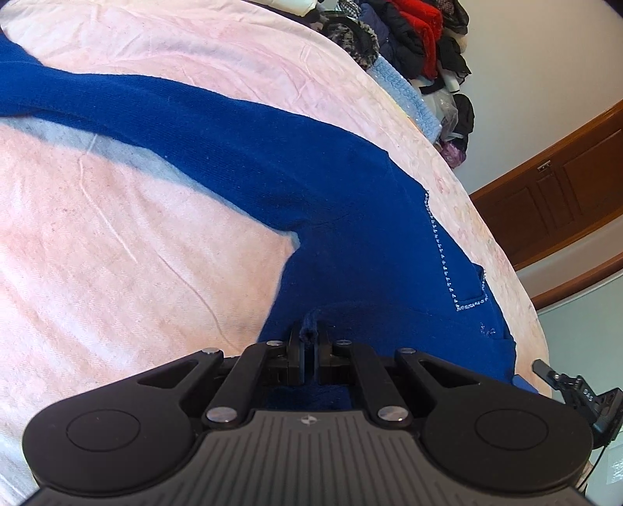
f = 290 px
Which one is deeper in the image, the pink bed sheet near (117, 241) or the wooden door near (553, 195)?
The wooden door.
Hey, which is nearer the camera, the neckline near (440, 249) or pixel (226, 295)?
Pixel (226, 295).
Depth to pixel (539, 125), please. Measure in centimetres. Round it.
149 centimetres.
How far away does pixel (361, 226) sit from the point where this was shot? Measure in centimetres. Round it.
25 centimetres.
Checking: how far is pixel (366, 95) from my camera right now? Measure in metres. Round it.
0.42 metres.
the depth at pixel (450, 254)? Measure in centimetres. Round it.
34 centimetres.
